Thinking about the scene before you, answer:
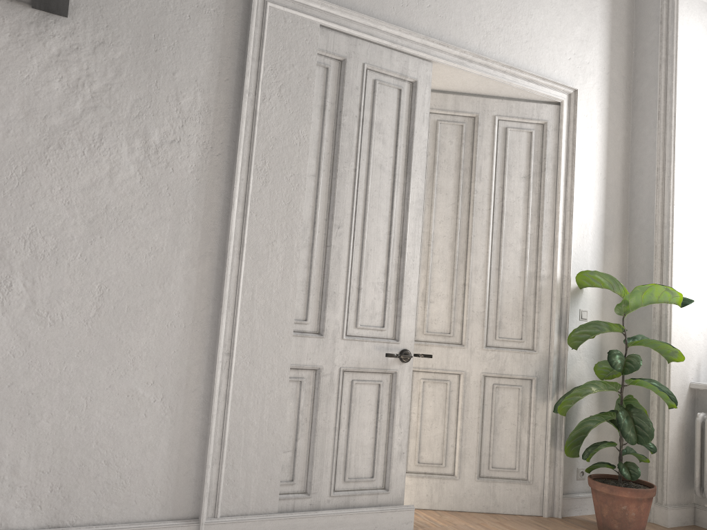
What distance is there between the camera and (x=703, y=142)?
4.42 metres

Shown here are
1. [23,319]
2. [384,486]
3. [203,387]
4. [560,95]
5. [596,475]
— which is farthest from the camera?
[560,95]

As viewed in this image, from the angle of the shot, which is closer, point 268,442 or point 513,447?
point 268,442

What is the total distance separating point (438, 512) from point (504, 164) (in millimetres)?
2364

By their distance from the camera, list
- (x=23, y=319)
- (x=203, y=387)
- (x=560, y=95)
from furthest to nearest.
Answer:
(x=560, y=95), (x=203, y=387), (x=23, y=319)

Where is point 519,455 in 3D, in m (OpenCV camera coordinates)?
(1.10, 1.23, 4.06)

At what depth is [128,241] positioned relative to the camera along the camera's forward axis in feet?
9.58

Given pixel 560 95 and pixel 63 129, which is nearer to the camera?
pixel 63 129

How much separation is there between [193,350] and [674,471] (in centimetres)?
323

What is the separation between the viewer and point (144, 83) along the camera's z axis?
3.00m

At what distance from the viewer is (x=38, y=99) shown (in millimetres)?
2779

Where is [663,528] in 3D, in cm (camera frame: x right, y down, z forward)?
(200, 166, 394)

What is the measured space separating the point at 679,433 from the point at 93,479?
362 cm

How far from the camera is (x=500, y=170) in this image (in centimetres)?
425

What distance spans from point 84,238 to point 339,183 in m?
1.38

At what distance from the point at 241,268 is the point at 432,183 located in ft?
5.39

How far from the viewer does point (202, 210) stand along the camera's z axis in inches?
122

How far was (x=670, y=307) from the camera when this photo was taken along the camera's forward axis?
4156 millimetres

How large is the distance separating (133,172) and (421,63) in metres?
1.89

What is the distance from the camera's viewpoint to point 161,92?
3.03 metres

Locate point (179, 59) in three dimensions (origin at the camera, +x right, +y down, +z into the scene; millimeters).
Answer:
(-878, -1064, 3082)

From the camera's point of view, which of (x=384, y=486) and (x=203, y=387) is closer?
(x=203, y=387)

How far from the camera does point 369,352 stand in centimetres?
350
